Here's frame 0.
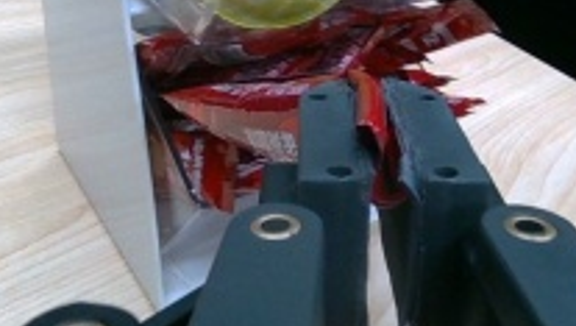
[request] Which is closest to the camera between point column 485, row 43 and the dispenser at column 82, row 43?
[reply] the dispenser at column 82, row 43
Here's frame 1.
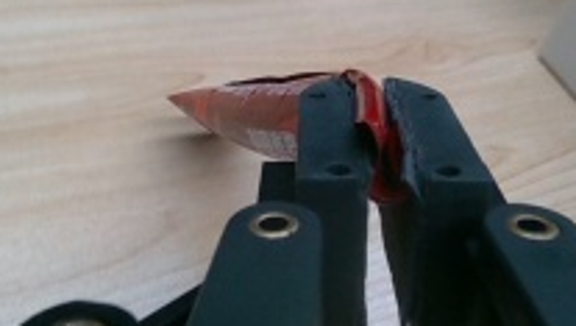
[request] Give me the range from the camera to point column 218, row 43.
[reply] 0.246 m
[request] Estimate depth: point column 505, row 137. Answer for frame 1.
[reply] 0.237 m
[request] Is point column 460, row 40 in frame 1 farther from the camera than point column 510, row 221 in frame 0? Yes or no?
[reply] yes
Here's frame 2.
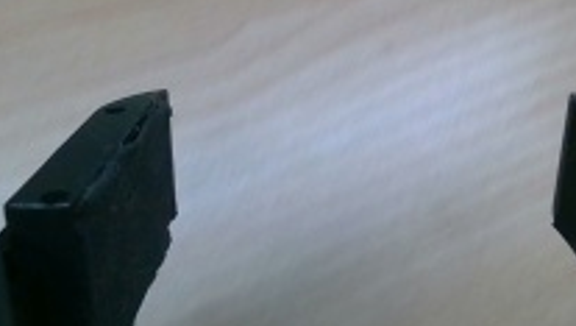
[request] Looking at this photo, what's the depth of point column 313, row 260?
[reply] 0.140 m
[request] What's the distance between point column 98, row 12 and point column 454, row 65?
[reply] 0.100 m
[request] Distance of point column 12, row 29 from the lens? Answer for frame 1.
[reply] 0.232 m
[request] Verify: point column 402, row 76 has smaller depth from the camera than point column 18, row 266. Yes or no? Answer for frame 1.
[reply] no
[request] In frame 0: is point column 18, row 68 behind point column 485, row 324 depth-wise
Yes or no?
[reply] yes
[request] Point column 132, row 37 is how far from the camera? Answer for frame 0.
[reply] 0.200 m
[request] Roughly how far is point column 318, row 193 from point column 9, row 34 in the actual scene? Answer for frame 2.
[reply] 0.092 m
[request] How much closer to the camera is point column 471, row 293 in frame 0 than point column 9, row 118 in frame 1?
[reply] 0.125 m
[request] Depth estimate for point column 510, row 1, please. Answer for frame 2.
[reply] 0.178 m
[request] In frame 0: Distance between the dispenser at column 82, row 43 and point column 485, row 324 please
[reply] 0.207 m
